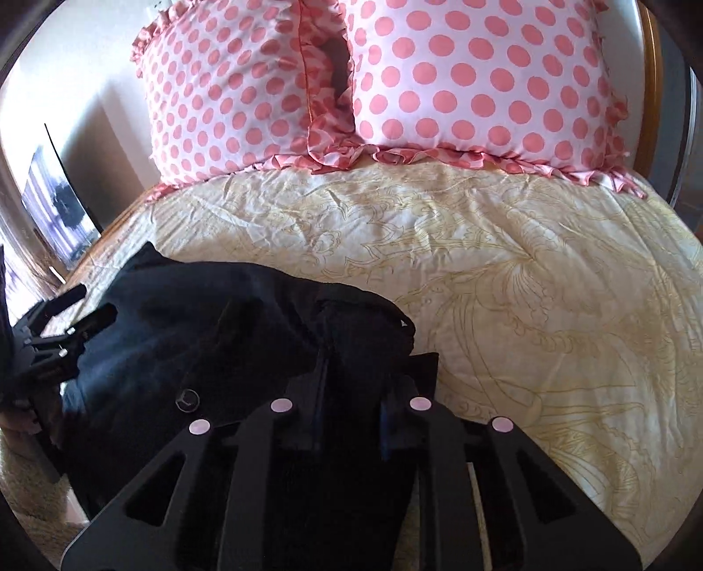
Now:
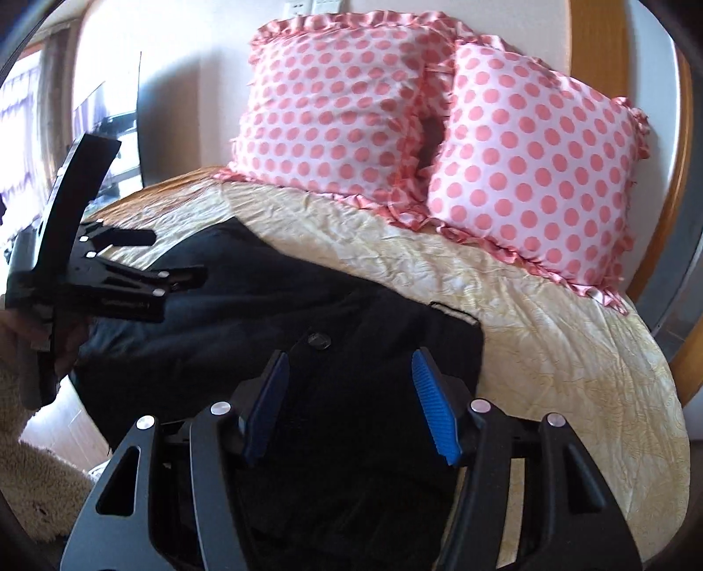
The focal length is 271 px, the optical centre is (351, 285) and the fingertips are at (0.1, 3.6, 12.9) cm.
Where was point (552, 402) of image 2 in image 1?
[573, 376]
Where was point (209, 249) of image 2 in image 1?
[125, 286]
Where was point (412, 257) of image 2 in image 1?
[340, 205]
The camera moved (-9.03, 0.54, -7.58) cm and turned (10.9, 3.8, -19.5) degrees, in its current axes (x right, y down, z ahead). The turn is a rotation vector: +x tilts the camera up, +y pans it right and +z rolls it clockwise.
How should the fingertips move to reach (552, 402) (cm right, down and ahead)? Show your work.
In image 1: (573, 376)
Lens distortion: large, but it has little effect on this depth
Without the rotation = (573, 376) rotated by (-10.9, -3.8, 19.5) degrees = (514, 504)
Parallax in y = 504 - 402 = 102 px
Pixels from centre = 504 - 285 = 219 px
Depth = (focal length * move down - pixels from centre * move ahead) / parallax = (271 * 0.54 - 219 * (-7.58)) / 102 = (146.34 - (-1660.02)) / 102 = 1806.36 / 102 = 17.7 cm
Right of the camera ≈ 18.1 cm
Down from the camera ≈ 10.5 cm
Offset = (right, down, depth) - fingertips = (18.1, 10.5, 17.7) - (0.1, 3.6, 12.9) = (18.0, 6.9, 4.8) cm
Would the fingertips close on that exact spot? no
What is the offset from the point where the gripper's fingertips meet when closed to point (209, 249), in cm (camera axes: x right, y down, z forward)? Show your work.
In image 1: (125, 286)
Lens distortion: too large to triangulate
Estimated depth ≈ 27.1 cm
Right of the camera ≈ -15.8 cm
Down from the camera ≈ -4.1 cm
Offset = (right, down, depth) - fingertips = (-15.8, -4.1, 27.1) - (0.1, 3.6, 12.9) = (-15.9, -7.7, 14.2) cm
Would the fingertips close on that exact spot? no
